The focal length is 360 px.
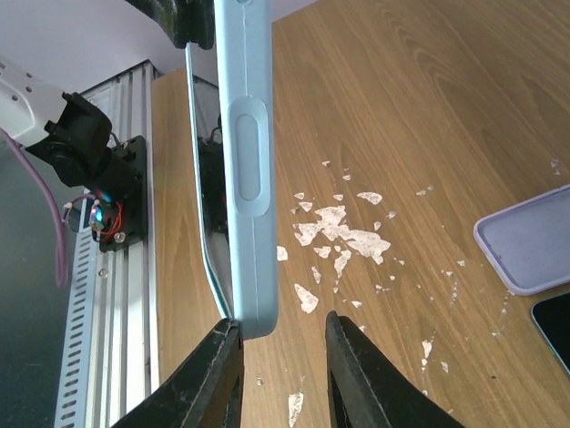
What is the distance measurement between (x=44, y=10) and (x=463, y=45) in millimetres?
656

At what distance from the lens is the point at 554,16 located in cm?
43.0

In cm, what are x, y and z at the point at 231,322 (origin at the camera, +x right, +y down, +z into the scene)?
(-1.3, 2.7, 8.8)

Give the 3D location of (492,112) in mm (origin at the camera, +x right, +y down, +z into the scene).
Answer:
(230, -113, 392)

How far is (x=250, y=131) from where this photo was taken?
0.079m

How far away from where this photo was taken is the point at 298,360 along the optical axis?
0.330 m

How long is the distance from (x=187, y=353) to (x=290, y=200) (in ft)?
0.660

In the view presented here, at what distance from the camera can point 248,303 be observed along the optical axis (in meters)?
0.088

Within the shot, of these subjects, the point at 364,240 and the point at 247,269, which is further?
the point at 364,240

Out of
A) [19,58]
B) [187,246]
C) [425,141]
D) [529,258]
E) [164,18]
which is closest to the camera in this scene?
[164,18]

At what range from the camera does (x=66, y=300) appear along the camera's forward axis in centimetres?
46.1

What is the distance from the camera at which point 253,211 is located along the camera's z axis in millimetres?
84

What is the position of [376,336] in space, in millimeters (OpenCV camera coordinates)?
(82, 110, 318)

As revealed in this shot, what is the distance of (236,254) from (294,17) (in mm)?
633

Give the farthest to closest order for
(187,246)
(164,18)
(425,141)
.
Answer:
(187,246)
(425,141)
(164,18)

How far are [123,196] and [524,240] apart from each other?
476 millimetres

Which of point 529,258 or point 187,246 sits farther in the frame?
point 187,246

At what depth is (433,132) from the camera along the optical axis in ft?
1.328

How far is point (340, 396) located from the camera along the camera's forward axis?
3.35 inches

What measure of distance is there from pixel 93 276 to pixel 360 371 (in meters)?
0.484

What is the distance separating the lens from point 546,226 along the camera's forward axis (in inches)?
12.34

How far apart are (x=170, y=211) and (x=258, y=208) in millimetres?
420

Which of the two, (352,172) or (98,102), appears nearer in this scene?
(352,172)
